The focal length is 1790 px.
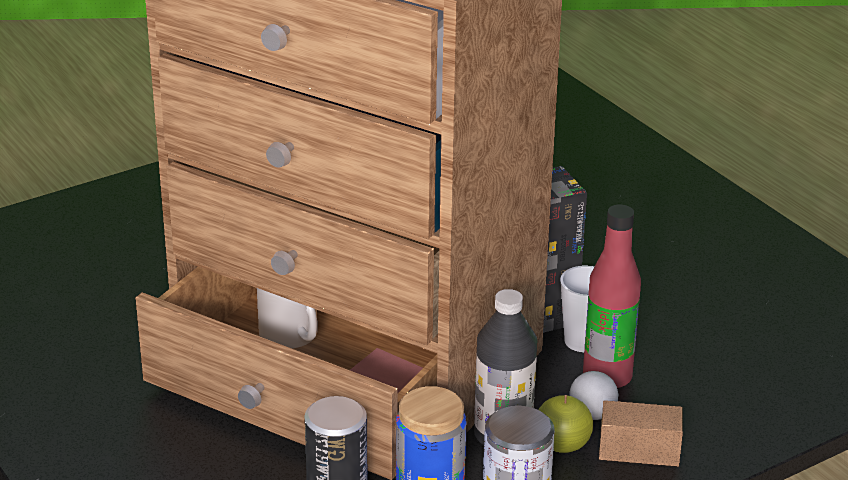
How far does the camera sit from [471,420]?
2063mm

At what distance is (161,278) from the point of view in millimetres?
2319

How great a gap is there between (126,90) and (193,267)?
2056 mm

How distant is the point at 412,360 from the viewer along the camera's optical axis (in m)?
2.15

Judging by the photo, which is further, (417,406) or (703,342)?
(703,342)

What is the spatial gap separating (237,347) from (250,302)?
10.02 inches

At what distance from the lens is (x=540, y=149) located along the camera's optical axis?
200.8 cm

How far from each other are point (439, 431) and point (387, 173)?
274 millimetres

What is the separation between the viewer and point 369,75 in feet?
5.92

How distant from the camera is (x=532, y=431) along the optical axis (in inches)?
74.44

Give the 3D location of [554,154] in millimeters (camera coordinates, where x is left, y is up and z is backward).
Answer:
(-190, 124, -2597)

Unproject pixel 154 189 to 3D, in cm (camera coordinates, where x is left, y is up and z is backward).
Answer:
(37.8, 7.1, -250.4)

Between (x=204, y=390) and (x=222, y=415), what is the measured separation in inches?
1.64

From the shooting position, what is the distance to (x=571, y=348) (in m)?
2.20

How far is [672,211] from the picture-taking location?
247.0 cm

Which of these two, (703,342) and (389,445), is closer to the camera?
(389,445)

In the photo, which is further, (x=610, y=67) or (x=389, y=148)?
(x=610, y=67)
